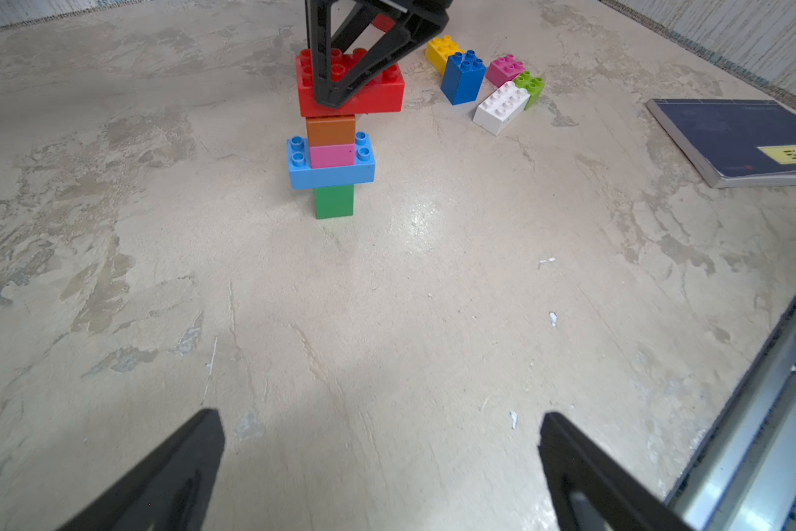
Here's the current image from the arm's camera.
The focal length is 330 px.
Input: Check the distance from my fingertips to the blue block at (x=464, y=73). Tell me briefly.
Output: About 34.6 cm straight-line.
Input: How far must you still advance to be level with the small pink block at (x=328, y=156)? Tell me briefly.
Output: About 16.6 cm along the axis.
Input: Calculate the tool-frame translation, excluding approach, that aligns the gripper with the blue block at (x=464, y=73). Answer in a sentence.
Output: Aligning the claw with the blue block at (x=464, y=73) in the tool frame takes 8.4 cm right and 7.5 cm up.
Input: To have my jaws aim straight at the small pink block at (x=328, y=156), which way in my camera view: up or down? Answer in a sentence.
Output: Camera frame says up.
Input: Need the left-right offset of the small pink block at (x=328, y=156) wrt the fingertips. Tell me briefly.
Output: Roughly 3.9 cm left for the small pink block at (x=328, y=156).
